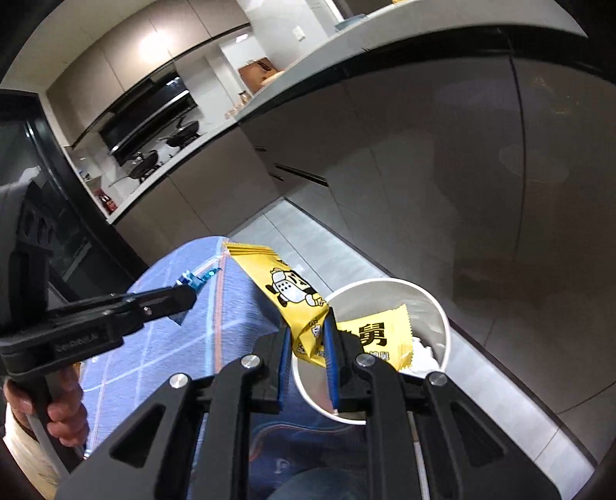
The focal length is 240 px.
Between the spot at pixel (262, 112) and the spot at pixel (318, 222), the greater distance from the camera belongs to the spot at pixel (318, 222).
Relative to the camera, the spot at pixel (488, 162) sits at a depth of 23 cm.
Measured from the camera, the closer of the spot at pixel (133, 257) and the spot at pixel (245, 297) is the spot at pixel (245, 297).
